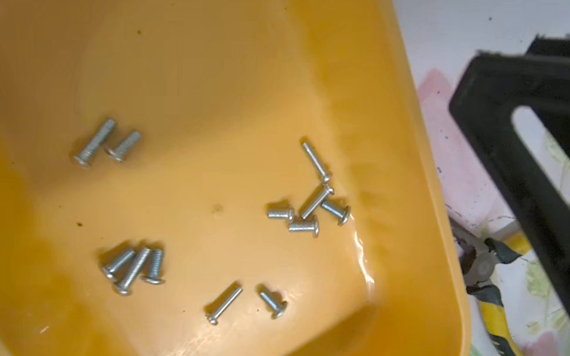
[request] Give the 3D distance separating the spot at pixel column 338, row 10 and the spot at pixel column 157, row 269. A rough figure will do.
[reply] The spot at pixel column 338, row 10 and the spot at pixel column 157, row 269 are 14 centimeters apart.
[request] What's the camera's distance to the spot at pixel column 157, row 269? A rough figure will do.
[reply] The spot at pixel column 157, row 269 sits 19 centimeters from the camera.
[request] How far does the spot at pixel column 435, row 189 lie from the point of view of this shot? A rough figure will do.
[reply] The camera depth at the spot at pixel column 435, row 189 is 16 centimeters.
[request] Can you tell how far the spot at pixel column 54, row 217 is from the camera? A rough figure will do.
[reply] The camera is separated from the spot at pixel column 54, row 217 by 18 centimeters.
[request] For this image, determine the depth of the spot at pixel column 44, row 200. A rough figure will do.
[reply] The camera's distance to the spot at pixel column 44, row 200 comes out to 18 centimeters.
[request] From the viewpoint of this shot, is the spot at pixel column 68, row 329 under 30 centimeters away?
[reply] yes
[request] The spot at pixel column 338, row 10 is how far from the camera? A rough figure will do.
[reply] From the lens, the spot at pixel column 338, row 10 is about 17 centimeters away.
